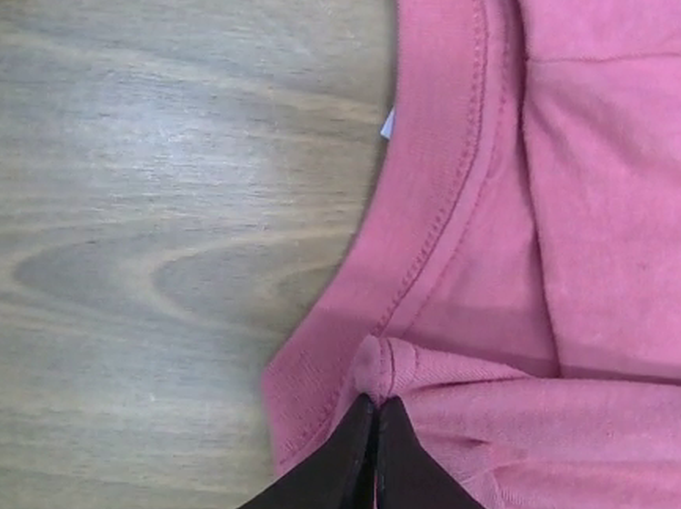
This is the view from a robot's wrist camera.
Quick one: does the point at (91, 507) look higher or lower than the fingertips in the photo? lower
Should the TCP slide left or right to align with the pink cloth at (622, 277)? right
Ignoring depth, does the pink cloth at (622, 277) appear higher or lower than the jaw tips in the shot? higher
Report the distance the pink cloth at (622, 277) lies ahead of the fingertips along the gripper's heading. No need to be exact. ~4 cm
